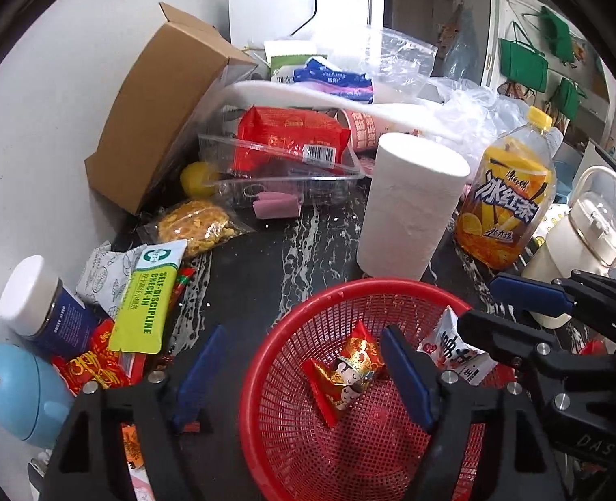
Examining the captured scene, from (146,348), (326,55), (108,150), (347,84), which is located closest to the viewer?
(146,348)

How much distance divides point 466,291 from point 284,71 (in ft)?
1.56

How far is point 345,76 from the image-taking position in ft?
1.16

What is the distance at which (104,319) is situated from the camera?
0.602ft

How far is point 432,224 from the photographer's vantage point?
179 mm

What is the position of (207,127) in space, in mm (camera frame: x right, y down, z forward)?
(-133, -166, 287)

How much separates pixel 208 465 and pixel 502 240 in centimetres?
35.4

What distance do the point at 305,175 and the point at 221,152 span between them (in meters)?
0.11

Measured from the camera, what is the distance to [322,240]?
0.28 meters

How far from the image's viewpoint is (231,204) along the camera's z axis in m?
0.29

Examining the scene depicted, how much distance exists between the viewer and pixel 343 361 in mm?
155

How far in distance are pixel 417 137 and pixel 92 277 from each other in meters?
0.34

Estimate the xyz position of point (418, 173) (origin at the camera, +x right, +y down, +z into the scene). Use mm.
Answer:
(76, -53, 154)

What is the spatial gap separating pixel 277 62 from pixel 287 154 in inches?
11.18

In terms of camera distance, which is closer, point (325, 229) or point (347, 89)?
point (325, 229)

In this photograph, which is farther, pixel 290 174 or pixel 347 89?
pixel 347 89

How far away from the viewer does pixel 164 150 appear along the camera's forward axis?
227mm

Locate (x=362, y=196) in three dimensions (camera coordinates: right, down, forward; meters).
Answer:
(0.078, -0.077, 0.342)

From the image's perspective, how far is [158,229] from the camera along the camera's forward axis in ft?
0.86

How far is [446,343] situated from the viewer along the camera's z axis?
0.14 metres

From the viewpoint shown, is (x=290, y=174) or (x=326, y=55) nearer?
(x=290, y=174)

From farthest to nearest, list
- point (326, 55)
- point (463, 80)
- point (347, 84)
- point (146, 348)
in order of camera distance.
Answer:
point (463, 80)
point (326, 55)
point (347, 84)
point (146, 348)

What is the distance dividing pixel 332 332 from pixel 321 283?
7.2 cm
